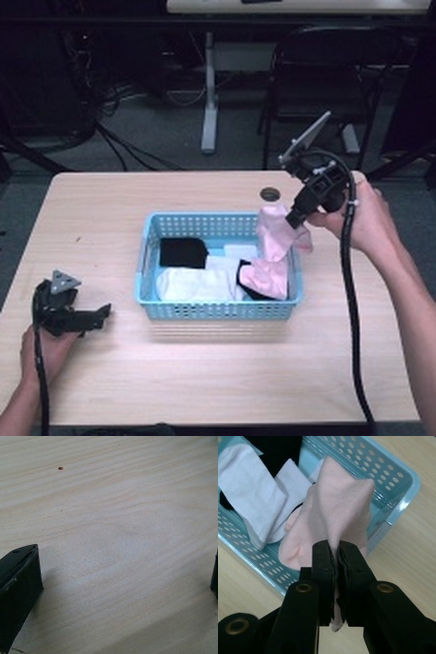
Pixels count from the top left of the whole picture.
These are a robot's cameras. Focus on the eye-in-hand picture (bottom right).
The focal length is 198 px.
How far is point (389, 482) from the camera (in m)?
0.272
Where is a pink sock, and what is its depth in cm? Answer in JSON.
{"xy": [332, 518], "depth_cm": 11.2}
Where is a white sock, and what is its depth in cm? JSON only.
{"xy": [248, 490], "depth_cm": 30.7}
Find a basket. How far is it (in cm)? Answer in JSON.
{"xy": [396, 477], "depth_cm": 24.9}
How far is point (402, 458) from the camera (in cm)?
30.8
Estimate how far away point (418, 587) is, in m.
0.303
